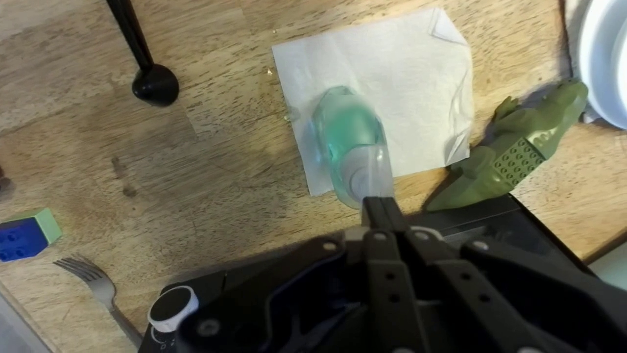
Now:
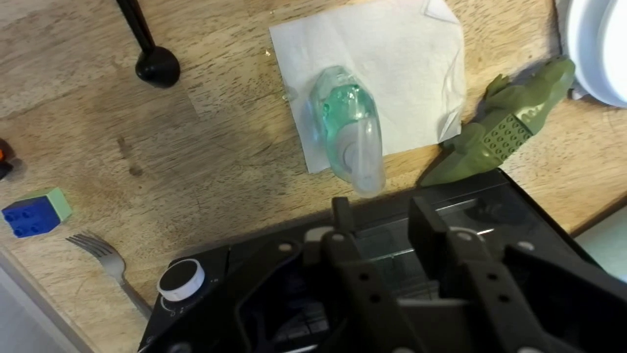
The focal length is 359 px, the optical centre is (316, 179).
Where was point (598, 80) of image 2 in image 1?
[611, 102]
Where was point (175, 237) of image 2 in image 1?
[169, 261]
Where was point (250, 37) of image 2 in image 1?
[251, 55]
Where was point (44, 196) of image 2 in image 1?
[32, 217]
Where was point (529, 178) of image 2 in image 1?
[539, 203]
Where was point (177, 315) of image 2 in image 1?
[168, 348]
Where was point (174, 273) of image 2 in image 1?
[166, 302]
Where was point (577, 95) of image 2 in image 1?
[588, 118]
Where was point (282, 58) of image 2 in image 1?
[285, 77]
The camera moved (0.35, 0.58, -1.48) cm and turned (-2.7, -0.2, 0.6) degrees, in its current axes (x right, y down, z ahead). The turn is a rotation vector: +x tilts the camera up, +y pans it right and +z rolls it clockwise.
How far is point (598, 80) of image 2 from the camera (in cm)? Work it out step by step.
In image 1: (611, 102)
Lens distortion: small
With the camera's turn undone = (611, 102) rotated by (2.7, 0.2, -0.6) degrees = (616, 81)
Disparity in x = 616 - 598 = 18 px
Pixels from centre = 616 - 316 = 300 px
Depth = (focal length * move right - pixels from centre * move ahead) / disparity = (359 * 0.35 - 300 * (-1.48)) / 18 = (125.65 - (-444)) / 18 = 569.65 / 18 = 31.6 cm
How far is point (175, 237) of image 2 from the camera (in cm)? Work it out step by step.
In image 1: (169, 261)
Lens distortion: small
With the camera's turn undone = (169, 261) rotated by (2.7, 0.2, -0.6) degrees = (173, 245)
Disparity in y = 245 - 237 = 8 px, too small to triangulate
Estimated depth ~ 40.7 cm
